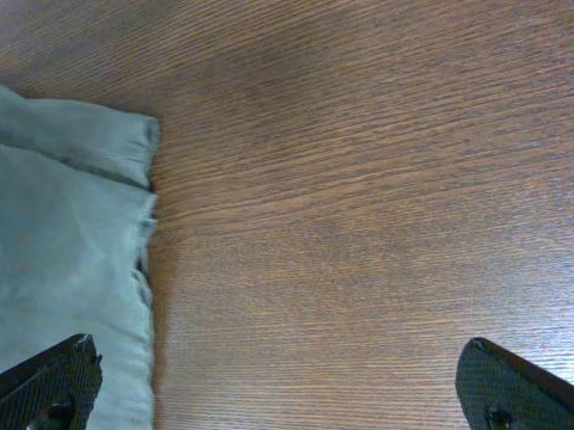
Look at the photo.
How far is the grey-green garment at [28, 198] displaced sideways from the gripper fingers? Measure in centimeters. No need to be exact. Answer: 18 cm to the left or so.
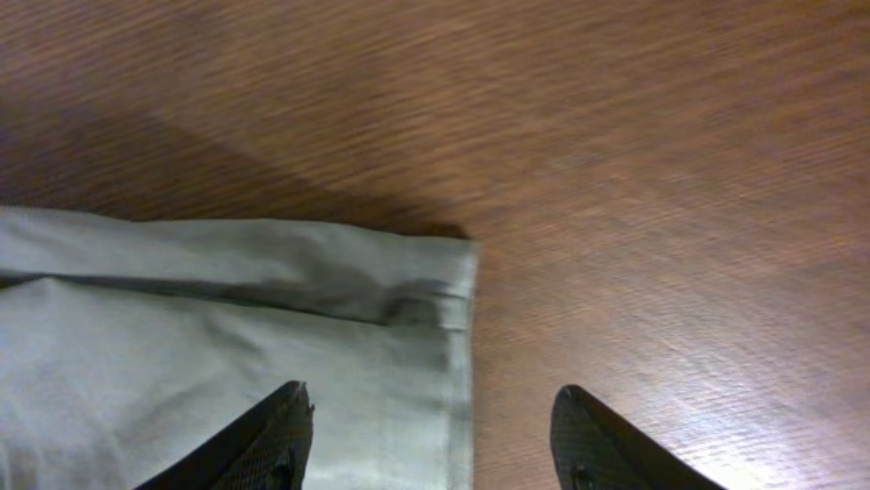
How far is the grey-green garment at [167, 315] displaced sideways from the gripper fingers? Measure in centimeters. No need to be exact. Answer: 10 cm to the left or so.
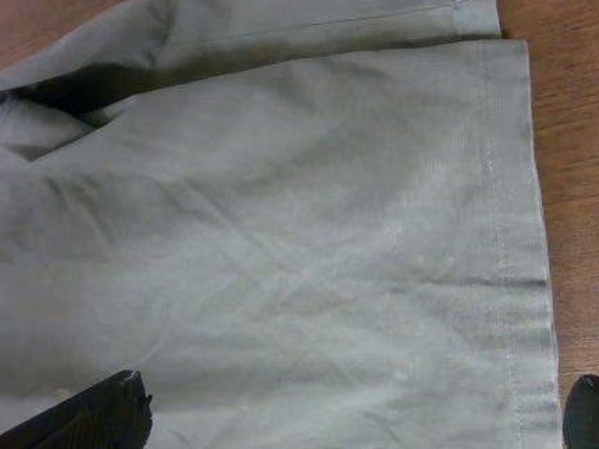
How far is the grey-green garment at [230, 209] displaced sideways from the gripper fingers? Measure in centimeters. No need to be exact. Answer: 7 cm to the left or so.
